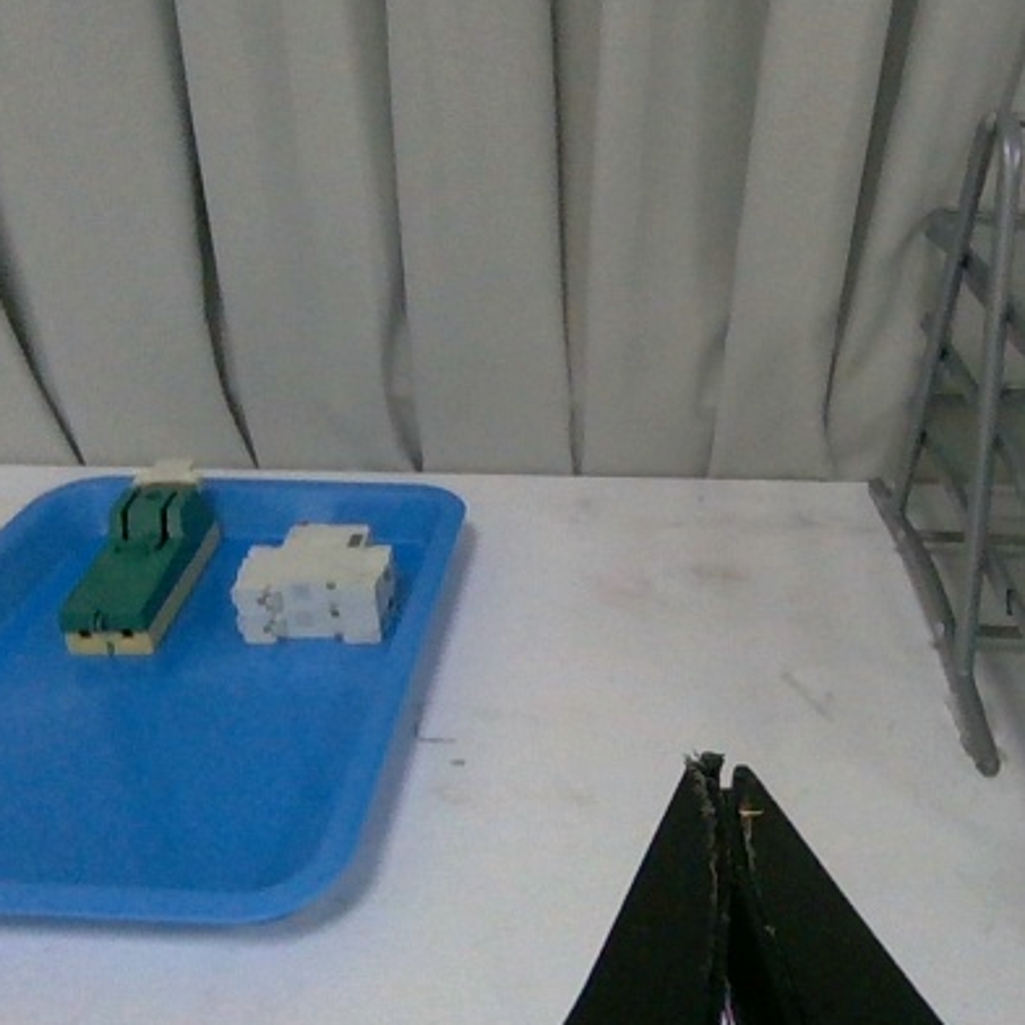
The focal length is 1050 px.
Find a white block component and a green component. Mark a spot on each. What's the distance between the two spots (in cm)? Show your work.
White block component: pixel (324, 582), depth ≈ 54.4 cm
Green component: pixel (121, 609), depth ≈ 54.0 cm
Difference in the image plane ≈ 10.6 cm
Depth difference = 54.4 − 54.0 = 0.4 cm
Straight-line distance = √(difference in the image plane² + depth difference²) = √(10.6² + 0.4²) = 10.6 cm
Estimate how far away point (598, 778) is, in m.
0.48
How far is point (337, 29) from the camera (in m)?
0.56
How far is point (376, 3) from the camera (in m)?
0.56
